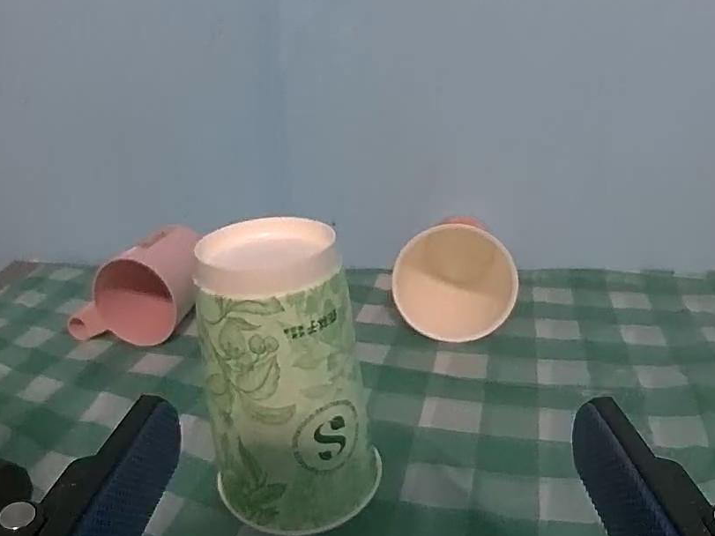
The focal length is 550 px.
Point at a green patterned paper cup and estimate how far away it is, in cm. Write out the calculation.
Location: (300, 465)
Endpoints: (204, 387), (358, 366)
Apparent span = √((358 − 204)² + (387 − 366)²) = 155 px
Real span ≈ 6.6 cm
Depth = focal length × real span / apparent span = 550 × 6.6 / 155 = 23.4 cm
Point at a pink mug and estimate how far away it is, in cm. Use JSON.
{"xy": [143, 289], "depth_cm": 43.7}
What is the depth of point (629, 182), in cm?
44.1
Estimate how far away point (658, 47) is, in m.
0.390
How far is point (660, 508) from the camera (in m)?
0.073
